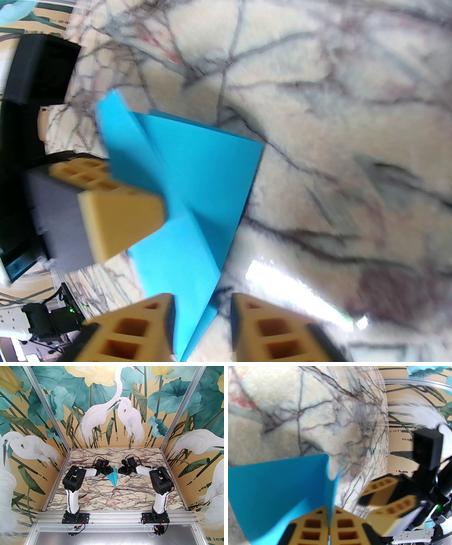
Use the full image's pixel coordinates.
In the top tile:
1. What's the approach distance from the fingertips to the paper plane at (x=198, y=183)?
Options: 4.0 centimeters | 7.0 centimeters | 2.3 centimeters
4.0 centimeters
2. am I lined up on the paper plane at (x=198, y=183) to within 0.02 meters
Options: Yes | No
No
